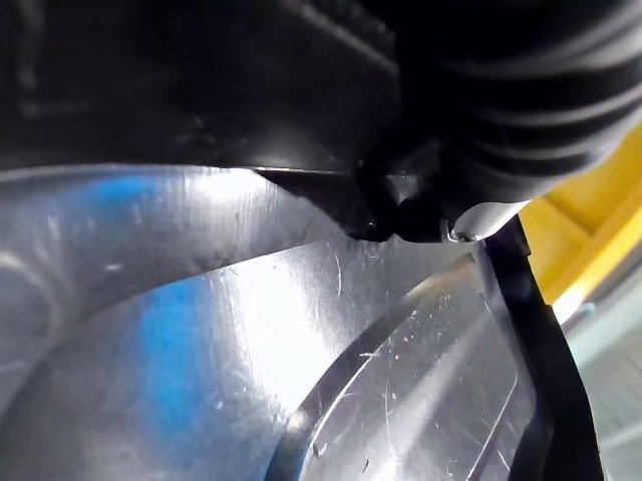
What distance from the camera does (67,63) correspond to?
45mm

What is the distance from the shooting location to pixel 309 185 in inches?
3.52

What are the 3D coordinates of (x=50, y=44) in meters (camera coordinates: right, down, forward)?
(-0.039, -0.029, 0.042)

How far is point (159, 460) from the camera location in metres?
0.056

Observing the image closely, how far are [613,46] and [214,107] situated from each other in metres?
0.062

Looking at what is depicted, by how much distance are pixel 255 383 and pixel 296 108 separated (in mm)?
63

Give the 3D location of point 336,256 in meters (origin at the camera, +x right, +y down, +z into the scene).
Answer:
(0.002, 0.002, 0.098)

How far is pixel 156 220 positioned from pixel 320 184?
0.048m

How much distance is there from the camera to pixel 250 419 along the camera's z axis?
70 mm

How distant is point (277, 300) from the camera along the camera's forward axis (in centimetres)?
8.1

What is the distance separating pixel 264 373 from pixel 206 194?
1.76 inches

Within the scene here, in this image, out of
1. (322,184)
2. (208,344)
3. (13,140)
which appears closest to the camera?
(13,140)

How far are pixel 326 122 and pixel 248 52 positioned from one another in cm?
3.5

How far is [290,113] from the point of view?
2.61 inches

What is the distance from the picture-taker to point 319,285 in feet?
0.303

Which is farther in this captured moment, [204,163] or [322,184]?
[322,184]

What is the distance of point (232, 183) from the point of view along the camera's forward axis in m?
0.073

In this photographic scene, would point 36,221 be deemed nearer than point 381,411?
Yes

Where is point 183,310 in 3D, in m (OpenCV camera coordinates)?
(-0.031, 0.013, 0.064)

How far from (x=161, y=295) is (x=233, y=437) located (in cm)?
3.4

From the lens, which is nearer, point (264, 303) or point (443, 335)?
point (264, 303)

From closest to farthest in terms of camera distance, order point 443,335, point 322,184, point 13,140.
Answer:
point 13,140, point 322,184, point 443,335

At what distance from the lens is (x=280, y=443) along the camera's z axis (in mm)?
73
